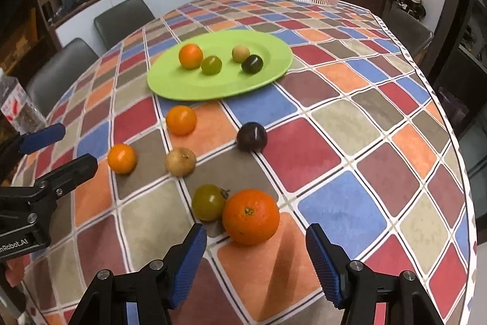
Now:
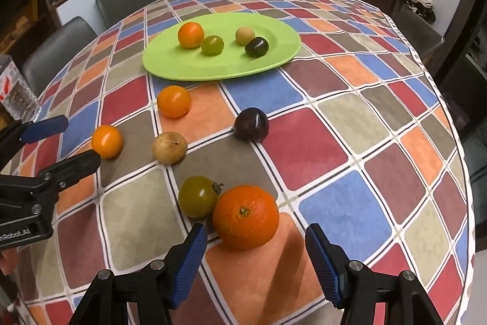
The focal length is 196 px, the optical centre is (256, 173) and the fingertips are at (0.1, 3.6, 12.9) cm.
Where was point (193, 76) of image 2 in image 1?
[196, 96]
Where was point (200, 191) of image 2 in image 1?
[210, 197]
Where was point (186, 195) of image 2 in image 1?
[198, 202]
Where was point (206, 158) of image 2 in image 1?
[214, 169]
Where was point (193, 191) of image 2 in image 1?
[204, 198]
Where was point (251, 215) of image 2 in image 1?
[255, 214]
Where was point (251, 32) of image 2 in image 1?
[246, 50]
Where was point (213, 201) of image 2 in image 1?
[221, 205]
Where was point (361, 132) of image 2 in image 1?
[353, 135]
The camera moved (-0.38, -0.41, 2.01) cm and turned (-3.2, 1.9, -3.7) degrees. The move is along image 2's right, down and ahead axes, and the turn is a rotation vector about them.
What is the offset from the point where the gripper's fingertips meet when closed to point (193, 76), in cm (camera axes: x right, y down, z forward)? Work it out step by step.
Same point in image 1: (196, 96)
Lens distortion: too large to triangulate
Depth ≈ 17.2 cm
Right of the camera ≈ -6.3 cm
Down from the camera ≈ -9.7 cm
From the fingertips = (right, down, depth) − fingertips = (-6.3, -9.7, 17.2) − (0.1, 3.6, 12.9) = (-6.4, -13.3, 4.3) cm
Would the fingertips close on that exact spot? no
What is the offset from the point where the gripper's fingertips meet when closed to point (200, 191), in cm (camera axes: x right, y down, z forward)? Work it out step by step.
Same point in image 1: (210, 197)
Lens distortion: small
With the camera's turn undone = (210, 197) rotated by (3.2, -1.9, 3.7) degrees = (202, 183)
Disparity in y = 183 − 191 = -8 px, too small to triangulate
Depth ≈ 12.0 cm
Right of the camera = (x − centre x) × depth ÷ focal length = (200 − 256) × 12.0 ÷ 196 = -3.4 cm
Down from the camera = (y − centre y) × depth ÷ focal length = (191 − 173) × 12.0 ÷ 196 = 1.1 cm
From the fingertips = (right, down, depth) − fingertips = (-3.4, 1.1, 12.0) − (0.1, 3.6, 12.9) = (-3.5, -2.5, -0.9) cm
Would the fingertips close on that exact spot? no
